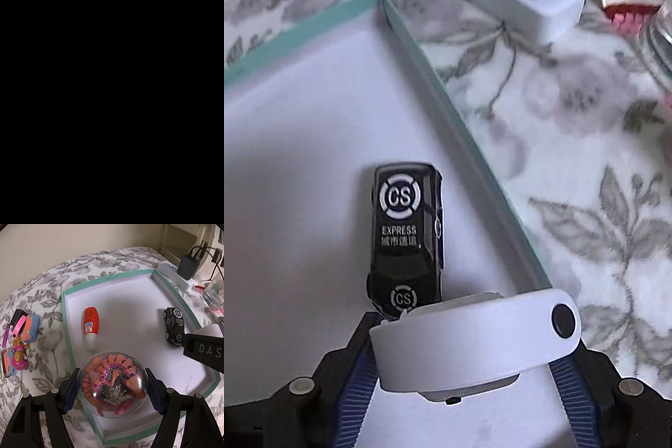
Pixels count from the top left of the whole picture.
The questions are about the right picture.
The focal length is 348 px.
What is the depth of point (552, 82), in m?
0.191
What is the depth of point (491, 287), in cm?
16.3
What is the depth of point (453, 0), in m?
0.209
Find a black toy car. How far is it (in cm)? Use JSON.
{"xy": [407, 225], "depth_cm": 14.2}
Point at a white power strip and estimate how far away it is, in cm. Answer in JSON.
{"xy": [510, 4], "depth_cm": 18.5}
